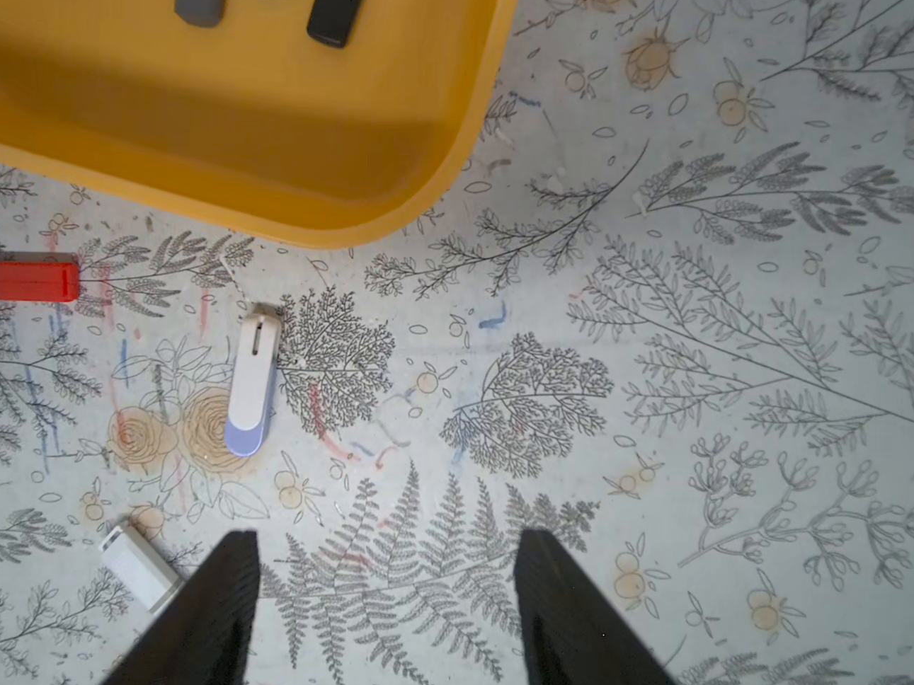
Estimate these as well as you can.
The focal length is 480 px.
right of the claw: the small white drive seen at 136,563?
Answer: Nope
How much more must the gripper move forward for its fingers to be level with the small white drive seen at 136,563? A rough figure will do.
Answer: The small white drive seen at 136,563: 81 mm.
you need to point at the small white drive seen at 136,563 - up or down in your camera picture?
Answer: Down, toward the small white drive seen at 136,563.
